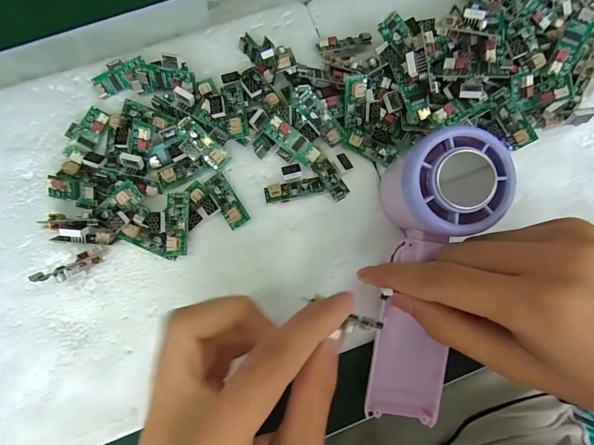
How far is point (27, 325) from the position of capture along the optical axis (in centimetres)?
20.3

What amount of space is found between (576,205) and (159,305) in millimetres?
282

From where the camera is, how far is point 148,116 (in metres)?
0.224

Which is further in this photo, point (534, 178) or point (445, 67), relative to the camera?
point (534, 178)

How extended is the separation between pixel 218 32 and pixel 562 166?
265 mm

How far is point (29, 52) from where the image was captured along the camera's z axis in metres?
0.250

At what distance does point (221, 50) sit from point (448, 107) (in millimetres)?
163

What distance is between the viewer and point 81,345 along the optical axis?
200 mm

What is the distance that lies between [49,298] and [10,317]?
2.6cm

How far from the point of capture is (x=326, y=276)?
213 millimetres

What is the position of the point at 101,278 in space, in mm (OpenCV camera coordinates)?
(-125, 36, 209)

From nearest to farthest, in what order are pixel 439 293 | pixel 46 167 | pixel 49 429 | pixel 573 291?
pixel 573 291 < pixel 439 293 < pixel 49 429 < pixel 46 167

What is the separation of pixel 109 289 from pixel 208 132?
119mm

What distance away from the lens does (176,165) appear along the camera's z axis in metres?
0.216

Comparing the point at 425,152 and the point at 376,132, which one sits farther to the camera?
the point at 376,132

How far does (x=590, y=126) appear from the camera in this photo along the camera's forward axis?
232 mm

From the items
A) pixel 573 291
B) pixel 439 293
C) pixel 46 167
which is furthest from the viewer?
pixel 46 167

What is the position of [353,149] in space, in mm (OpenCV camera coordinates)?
(39, -49, 223)

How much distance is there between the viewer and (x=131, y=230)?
20.6 cm

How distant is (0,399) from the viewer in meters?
0.196

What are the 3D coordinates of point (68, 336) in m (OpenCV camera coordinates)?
(-0.141, 0.070, 0.202)

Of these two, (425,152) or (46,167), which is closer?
(425,152)

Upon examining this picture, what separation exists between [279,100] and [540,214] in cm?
19.2
